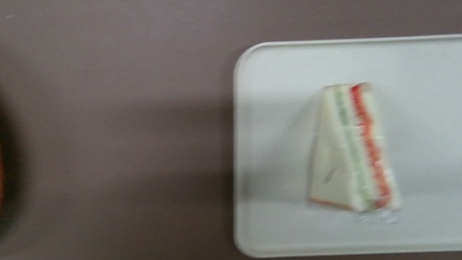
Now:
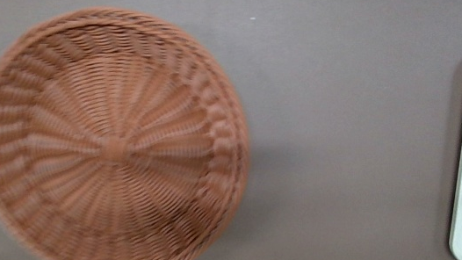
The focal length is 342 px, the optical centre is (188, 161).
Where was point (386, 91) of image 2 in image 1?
[155, 90]
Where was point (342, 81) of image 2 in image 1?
[109, 80]
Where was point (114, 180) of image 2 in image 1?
out of view
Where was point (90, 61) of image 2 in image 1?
out of view
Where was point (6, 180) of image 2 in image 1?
out of view
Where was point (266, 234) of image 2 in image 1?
[61, 227]
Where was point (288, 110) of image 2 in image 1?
[60, 110]
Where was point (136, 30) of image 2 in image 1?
out of view
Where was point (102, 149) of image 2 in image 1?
out of view
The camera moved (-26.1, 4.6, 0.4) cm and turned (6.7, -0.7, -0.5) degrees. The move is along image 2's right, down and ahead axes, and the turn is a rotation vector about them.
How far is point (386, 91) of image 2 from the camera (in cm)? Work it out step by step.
Same point in image 1: (155, 90)
Lens distortion: small
Corrected for the turn = (155, 90) rotated by (-6.7, 0.7, 0.5) degrees = (160, 131)
Shift in x = 160 - 386 = -226 px
Pixels from centre = 160 - 188 = -28 px
Depth = (focal length * move right - pixels from centre * move ahead) / shift = (342 * (-26.1) - (-28) * 0.4) / (-226) = (-8926.2 - (-11.2)) / (-226) = -8915 / (-226) = 39.4 cm
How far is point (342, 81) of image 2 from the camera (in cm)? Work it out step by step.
Same point in image 1: (109, 80)
Lens distortion: small
Corrected for the turn = (109, 80) rotated by (-6.7, 0.7, 0.5) degrees = (115, 121)
Shift in x = 115 - 342 = -227 px
Pixels from centre = 115 - 188 = -73 px
Depth = (focal length * move right - pixels from centre * move ahead) / shift = (342 * (-26.1) - (-73) * 0.4) / (-227) = (-8926.2 - (-29.2)) / (-227) = -8897 / (-227) = 39.2 cm
